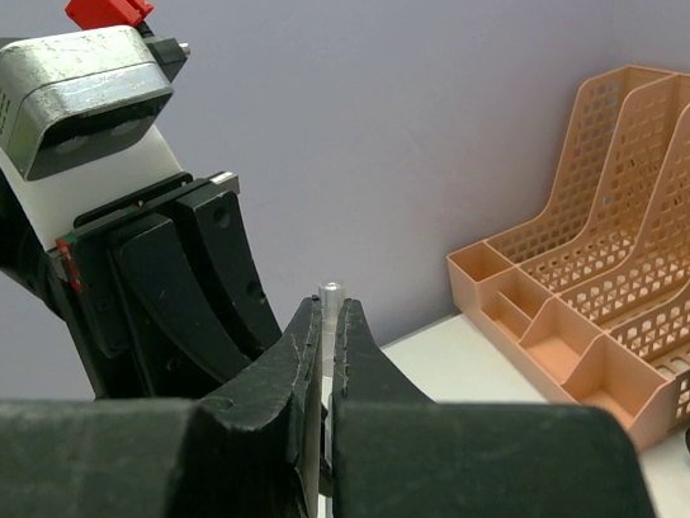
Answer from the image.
### what's the real distance the spot at column 458, row 33 to the spot at column 407, row 102
(a) 427 mm
(b) 105 mm
(c) 212 mm
(b) 105 mm

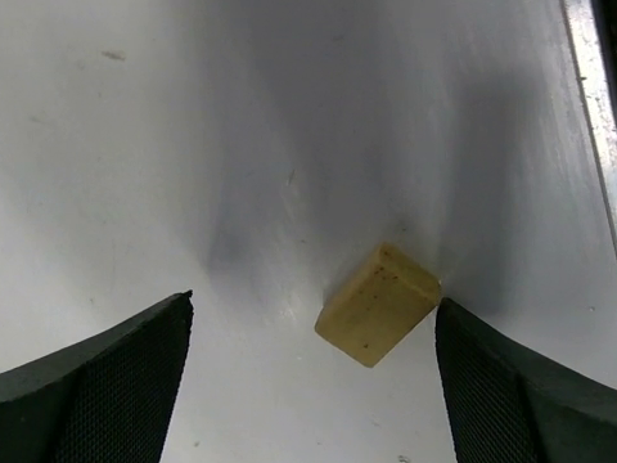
### what's the real distance the spot at column 339, row 425 to the spot at column 198, row 278
(a) 16 mm
(b) 161 mm
(c) 34 mm
(d) 74 mm
(d) 74 mm

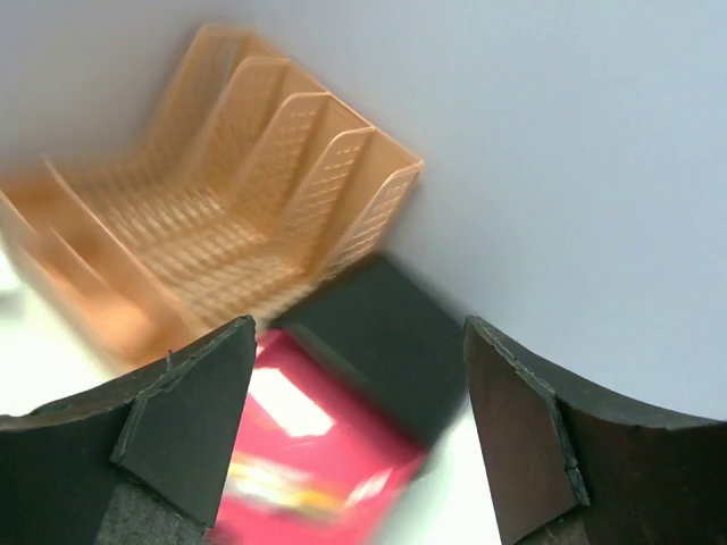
### what's the real distance the spot at column 200, row 101 to the spot at column 66, row 93
(a) 406 mm
(b) 624 mm
(c) 264 mm
(d) 171 mm
(d) 171 mm

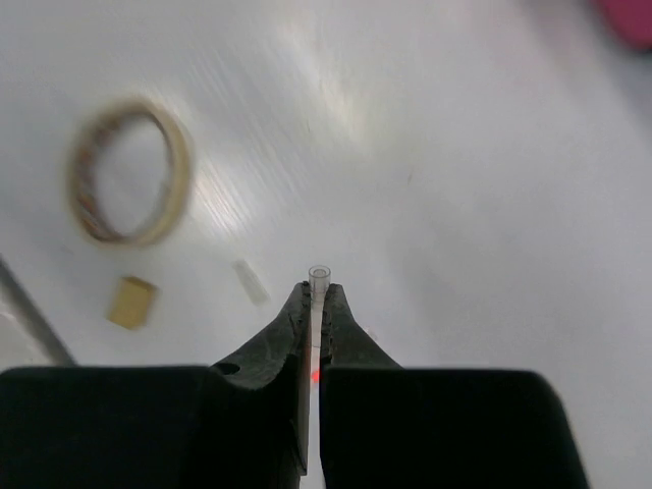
### what's the real distance the spot at column 179, row 58 to the spot at column 163, row 262
(a) 1489 mm
(b) 698 mm
(c) 327 mm
(d) 153 mm
(d) 153 mm

